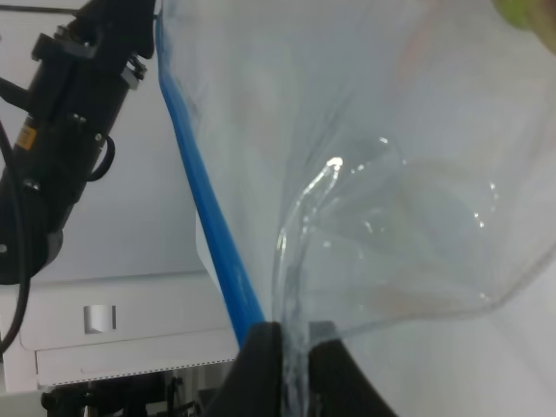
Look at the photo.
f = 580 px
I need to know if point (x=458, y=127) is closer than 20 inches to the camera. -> Yes.
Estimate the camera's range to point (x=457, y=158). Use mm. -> 290 millimeters.
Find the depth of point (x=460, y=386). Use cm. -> 29 centimeters.
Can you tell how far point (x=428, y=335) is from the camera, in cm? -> 32 centimeters.
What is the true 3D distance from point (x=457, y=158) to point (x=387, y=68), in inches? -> 3 inches.
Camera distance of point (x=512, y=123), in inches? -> 10 inches.
